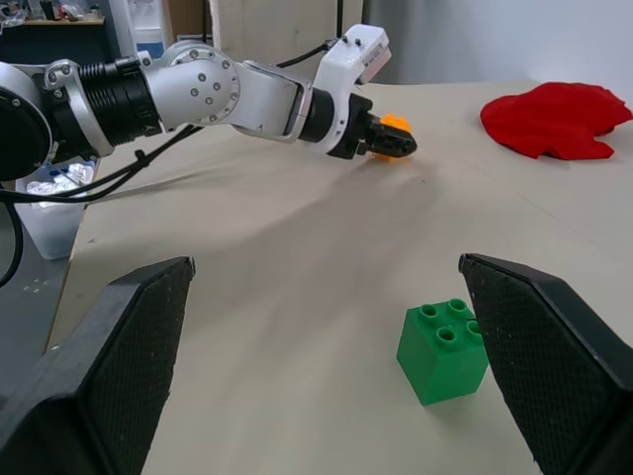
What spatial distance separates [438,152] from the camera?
46.5 centimetres

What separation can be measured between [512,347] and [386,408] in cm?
12.9

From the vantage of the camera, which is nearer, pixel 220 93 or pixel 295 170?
pixel 220 93

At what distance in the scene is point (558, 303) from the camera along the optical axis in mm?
70

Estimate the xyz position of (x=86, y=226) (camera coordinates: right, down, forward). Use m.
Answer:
(-0.180, -0.008, 0.312)

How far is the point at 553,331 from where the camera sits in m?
0.067

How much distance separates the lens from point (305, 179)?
1.292 feet

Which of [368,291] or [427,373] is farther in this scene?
[368,291]

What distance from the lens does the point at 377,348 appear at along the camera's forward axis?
0.221m

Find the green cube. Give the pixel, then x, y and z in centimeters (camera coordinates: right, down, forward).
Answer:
(445, 351), at (6.1, 5.2, 17.4)

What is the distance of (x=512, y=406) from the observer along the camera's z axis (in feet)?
0.259

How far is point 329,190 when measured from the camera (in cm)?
37.6

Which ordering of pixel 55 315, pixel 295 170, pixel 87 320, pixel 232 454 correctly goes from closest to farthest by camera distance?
1. pixel 87 320
2. pixel 232 454
3. pixel 55 315
4. pixel 295 170

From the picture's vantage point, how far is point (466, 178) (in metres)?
0.409

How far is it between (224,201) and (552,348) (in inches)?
12.37

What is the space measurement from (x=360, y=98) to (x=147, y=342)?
0.334m

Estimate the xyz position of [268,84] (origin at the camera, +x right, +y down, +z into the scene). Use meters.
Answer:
(-0.032, -0.116, 0.299)

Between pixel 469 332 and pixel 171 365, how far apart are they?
14.1cm
